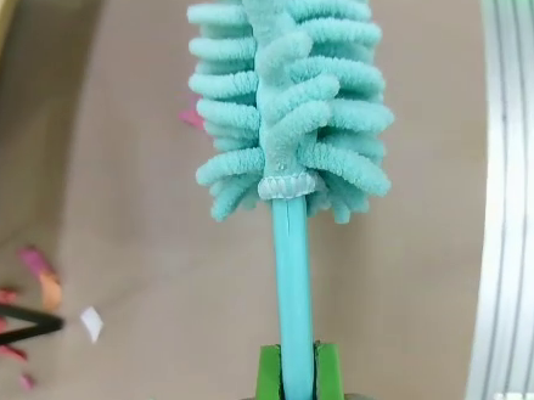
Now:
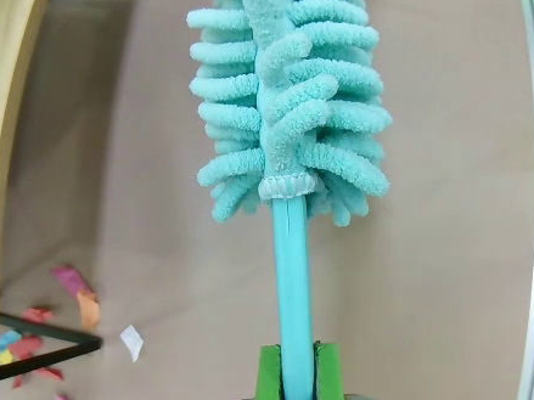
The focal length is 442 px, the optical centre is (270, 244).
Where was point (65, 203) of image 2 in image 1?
[31, 188]
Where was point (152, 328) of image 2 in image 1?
[112, 311]
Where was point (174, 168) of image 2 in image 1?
[136, 155]
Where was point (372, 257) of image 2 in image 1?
[323, 243]
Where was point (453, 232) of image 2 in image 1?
[403, 222]
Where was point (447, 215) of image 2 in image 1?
[397, 205]
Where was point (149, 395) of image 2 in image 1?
[107, 376]
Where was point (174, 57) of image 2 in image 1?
[140, 48]
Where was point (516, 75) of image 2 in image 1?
[471, 72]
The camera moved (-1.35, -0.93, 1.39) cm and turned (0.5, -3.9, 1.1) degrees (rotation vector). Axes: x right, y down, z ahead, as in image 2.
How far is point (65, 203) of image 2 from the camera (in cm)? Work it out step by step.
Match in image 1: (31, 188)
Lens distortion: too large to triangulate
Estimated depth ≈ 42.5 cm
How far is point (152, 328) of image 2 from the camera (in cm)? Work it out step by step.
Match in image 1: (112, 311)
Lens distortion: too large to triangulate
Estimated depth ≈ 40.1 cm
